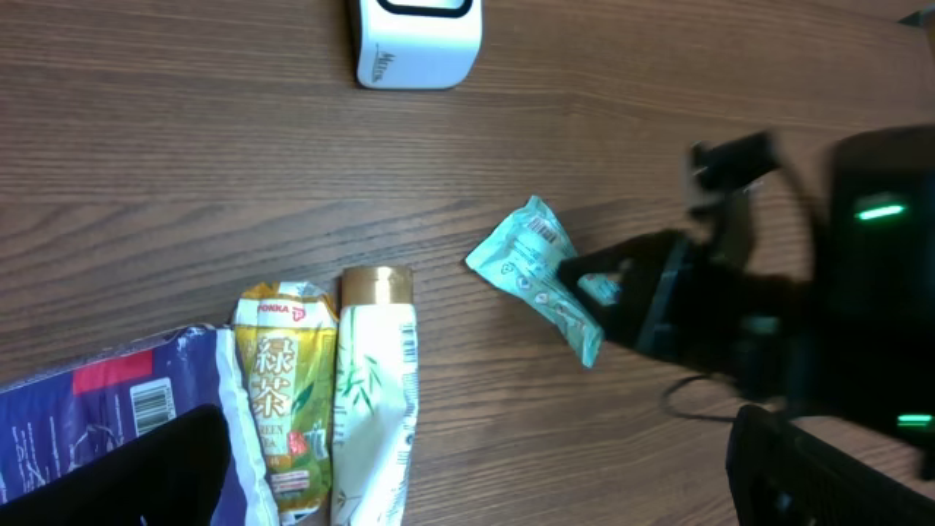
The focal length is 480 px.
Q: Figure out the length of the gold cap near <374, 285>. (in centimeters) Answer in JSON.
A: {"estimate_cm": 4.5}
